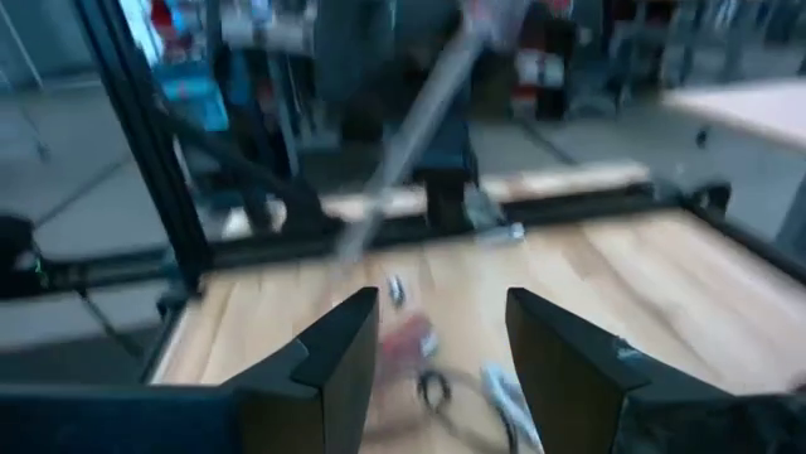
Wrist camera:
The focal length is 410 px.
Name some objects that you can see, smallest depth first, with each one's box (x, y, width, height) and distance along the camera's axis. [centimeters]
1. light blue tool: [481, 363, 62, 90]; 36.5 cm
2. red plastic object: [375, 314, 59, 71]; 41.9 cm
3. small silver metal part: [421, 329, 17, 29]; 42.8 cm
4. small silver metal part: [388, 275, 18, 34]; 49.6 cm
5. small silver metal part: [477, 222, 48, 24]; 58.5 cm

